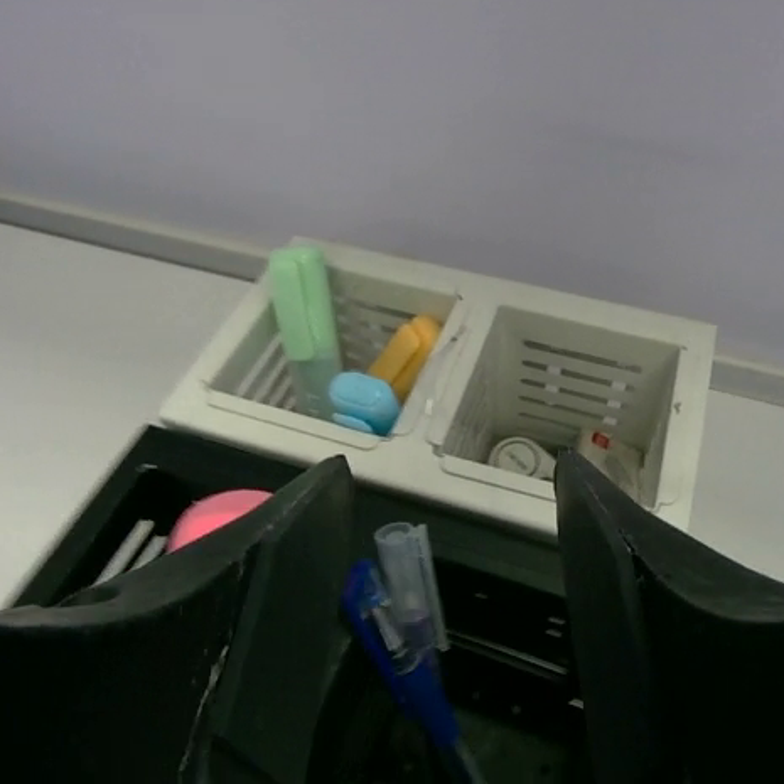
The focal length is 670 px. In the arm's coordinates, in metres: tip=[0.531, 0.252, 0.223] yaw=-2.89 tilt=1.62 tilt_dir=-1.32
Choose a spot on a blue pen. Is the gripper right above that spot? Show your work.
Blue pen: pixel (407, 673)
Spot straight below the gripper: (473, 716)
Gap right in the image ≈ -0.016 m
Gap up in the image ≈ -0.019 m (measured in the arm's xy plane; from this camera angle, the point appears above the landing spot)
Image right, in the arm's axes = (cos(yaw), sin(yaw)) = (cos(-2.89), sin(-2.89)) = (-0.969, -0.249)
Image up, in the arm's axes = (-sin(yaw), cos(yaw)) = (0.249, -0.969)
Move = gap right × image right + gap up × image up = -0.016 × (-0.969, -0.249) + (-0.019) × (0.249, -0.969) = (0.011, 0.022) m
Goal = tip + move = (0.531, 0.252) + (0.011, 0.022) = (0.542, 0.274) m
Distance to move = √(0.011² + 0.022²) = 0.025 m
Lined up (within 0.02 m)? 0.025 ≥ 0.02, so no
